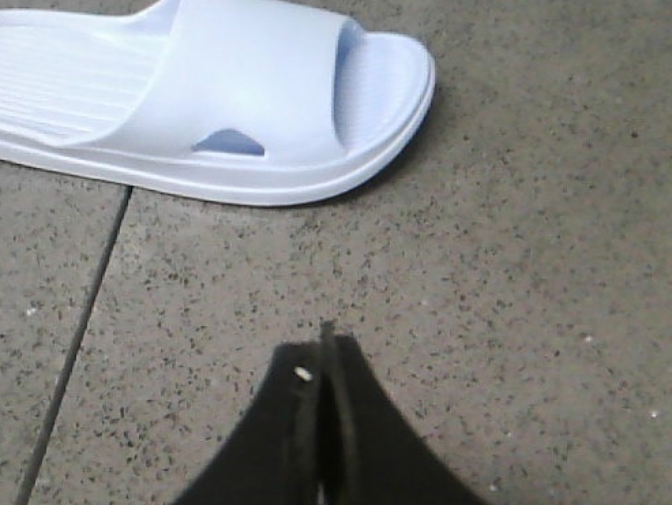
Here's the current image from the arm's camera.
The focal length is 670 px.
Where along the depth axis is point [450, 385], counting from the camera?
10.3 inches

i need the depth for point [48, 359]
10.2 inches

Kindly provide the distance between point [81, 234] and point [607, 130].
10.0 inches

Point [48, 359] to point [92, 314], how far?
0.9 inches

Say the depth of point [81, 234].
11.4 inches

